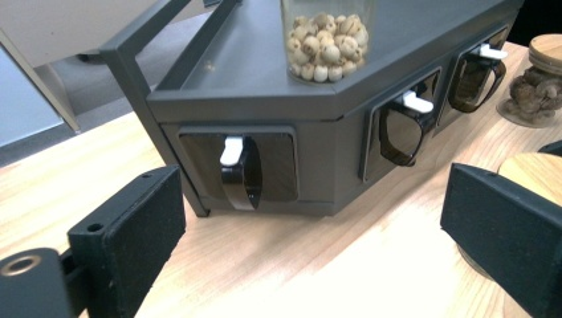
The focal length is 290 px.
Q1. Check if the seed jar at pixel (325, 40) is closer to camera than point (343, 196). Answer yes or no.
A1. yes

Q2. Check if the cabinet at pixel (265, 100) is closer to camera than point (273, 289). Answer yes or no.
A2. yes

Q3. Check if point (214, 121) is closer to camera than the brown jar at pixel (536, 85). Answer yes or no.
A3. yes

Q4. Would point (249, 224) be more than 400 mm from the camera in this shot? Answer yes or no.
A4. no

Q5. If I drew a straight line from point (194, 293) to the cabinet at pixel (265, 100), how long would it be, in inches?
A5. 7 in

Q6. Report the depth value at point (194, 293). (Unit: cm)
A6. 24 cm

